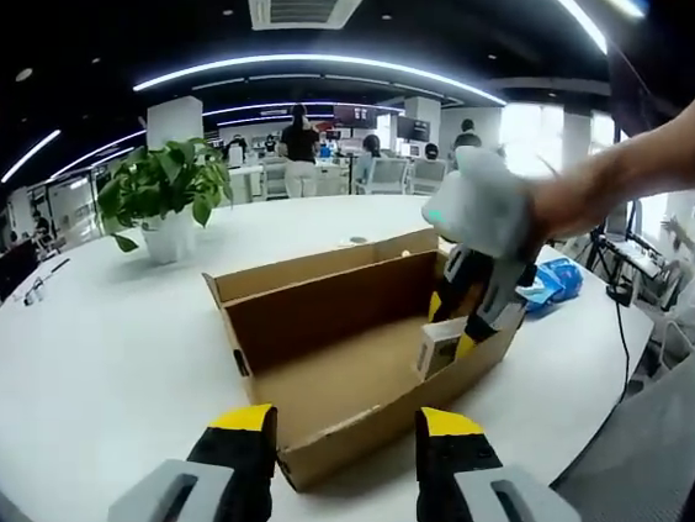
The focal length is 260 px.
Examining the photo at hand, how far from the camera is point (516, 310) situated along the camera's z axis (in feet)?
0.60

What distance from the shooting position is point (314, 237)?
2.128ft

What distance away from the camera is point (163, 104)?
3611 millimetres

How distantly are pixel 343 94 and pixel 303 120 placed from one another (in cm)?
360.4

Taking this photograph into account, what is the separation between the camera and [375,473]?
0.522ft

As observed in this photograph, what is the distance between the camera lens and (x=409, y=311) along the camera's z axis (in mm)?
368

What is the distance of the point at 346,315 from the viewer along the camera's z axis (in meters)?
0.31

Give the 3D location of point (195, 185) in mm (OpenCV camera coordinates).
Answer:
(-349, -183, 510)

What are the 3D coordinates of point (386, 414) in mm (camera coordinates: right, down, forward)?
(27, 104, 154)

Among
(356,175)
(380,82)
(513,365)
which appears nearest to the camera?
(513,365)

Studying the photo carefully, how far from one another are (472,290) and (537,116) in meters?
4.86

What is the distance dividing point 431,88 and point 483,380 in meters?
5.51

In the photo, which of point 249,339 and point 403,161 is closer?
point 249,339

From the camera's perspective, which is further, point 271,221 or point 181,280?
point 271,221

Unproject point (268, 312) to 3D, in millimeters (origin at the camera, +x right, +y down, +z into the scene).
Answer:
(-82, 52, 254)

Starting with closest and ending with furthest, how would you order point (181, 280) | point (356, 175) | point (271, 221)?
point (181, 280)
point (271, 221)
point (356, 175)

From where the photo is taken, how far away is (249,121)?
5327 mm

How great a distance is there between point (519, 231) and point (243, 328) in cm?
26.3

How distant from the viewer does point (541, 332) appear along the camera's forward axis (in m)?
0.32

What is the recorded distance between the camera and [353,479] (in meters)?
0.15

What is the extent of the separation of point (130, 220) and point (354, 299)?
1.711 ft

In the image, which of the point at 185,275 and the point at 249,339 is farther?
the point at 185,275

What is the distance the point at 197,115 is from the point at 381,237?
224.99 inches
